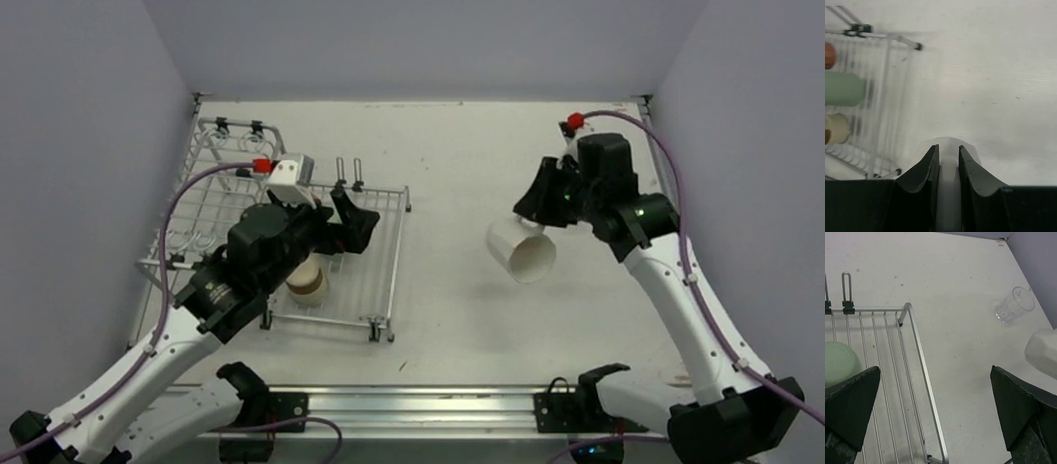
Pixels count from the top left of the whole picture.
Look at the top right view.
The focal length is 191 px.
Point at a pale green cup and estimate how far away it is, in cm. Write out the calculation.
Pixel: (832, 88)
Edges: (828, 104), (831, 71)
Span in pixels = sqrt((831 - 828)^2 + (104 - 71)^2) = 33 px
Actual span ≈ 6.7 cm
Depth = focal length * actual span / span in pixels = 191 * 6.7 / 33 = 38.8 cm
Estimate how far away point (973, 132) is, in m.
0.378
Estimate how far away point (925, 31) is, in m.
0.408
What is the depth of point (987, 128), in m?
0.366
